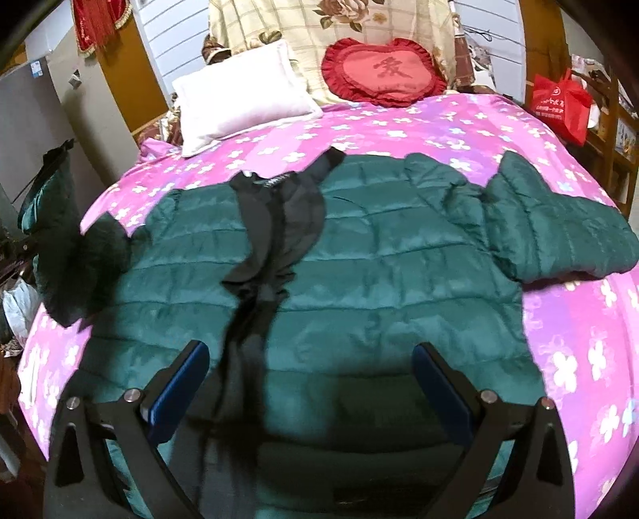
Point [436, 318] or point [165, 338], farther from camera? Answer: point [165, 338]
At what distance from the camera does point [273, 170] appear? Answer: 38.6 centimeters
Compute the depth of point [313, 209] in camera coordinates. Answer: 24.6 centimeters
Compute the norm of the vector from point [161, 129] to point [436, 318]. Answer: 105.2 centimeters
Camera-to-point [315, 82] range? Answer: 68.0 centimeters
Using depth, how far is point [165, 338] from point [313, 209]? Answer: 18.9 centimeters
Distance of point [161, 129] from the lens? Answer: 70.9 centimeters
